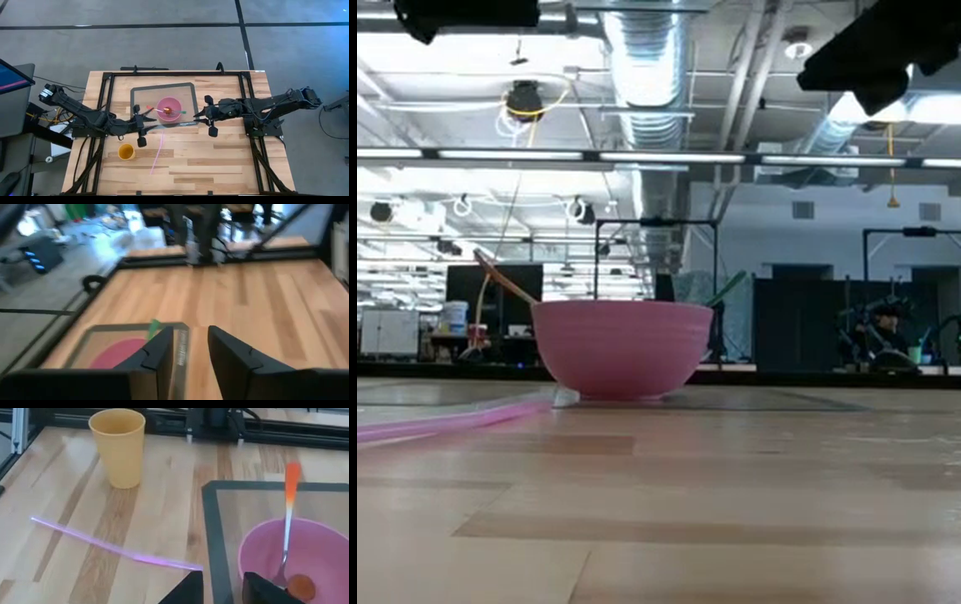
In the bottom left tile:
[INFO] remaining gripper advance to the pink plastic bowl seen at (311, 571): 23.1 cm.
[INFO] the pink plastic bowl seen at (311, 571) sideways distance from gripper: 13.7 cm right.
